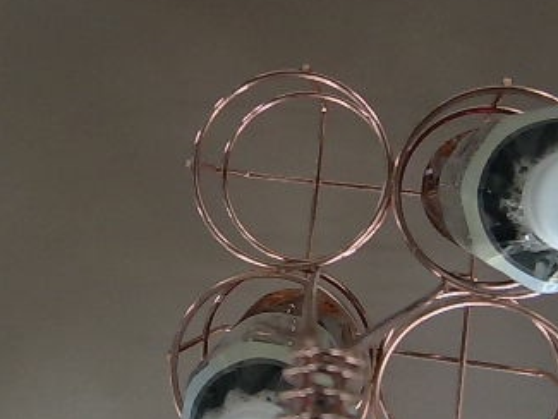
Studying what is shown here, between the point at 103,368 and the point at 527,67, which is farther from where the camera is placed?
the point at 103,368

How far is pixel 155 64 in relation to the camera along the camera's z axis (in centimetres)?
53.3

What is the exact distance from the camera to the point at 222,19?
1.714 feet

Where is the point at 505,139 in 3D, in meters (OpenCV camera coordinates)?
(0.075, -0.023, 0.271)

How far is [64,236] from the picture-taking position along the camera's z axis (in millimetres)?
556

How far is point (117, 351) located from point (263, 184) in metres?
0.161

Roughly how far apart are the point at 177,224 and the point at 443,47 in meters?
0.208

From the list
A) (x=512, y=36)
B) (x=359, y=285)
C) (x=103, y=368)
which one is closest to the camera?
(x=512, y=36)

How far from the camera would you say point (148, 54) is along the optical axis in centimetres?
53.3

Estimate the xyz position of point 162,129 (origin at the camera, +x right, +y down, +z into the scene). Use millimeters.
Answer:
(-79, -54, 537)

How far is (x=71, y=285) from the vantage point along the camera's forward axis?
0.560 m

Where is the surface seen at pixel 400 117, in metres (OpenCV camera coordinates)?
(0.077, -0.059, 0.512)

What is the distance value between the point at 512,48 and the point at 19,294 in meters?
0.373

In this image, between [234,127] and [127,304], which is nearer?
[234,127]

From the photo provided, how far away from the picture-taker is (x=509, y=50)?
49.6cm

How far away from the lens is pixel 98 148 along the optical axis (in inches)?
21.47

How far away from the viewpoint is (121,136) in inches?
21.33

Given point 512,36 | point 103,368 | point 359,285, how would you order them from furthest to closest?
point 103,368
point 359,285
point 512,36

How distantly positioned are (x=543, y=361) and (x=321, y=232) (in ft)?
0.524

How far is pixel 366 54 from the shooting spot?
511 mm

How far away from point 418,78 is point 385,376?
191 millimetres

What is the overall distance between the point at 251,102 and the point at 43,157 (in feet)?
0.509

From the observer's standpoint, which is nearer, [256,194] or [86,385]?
[256,194]
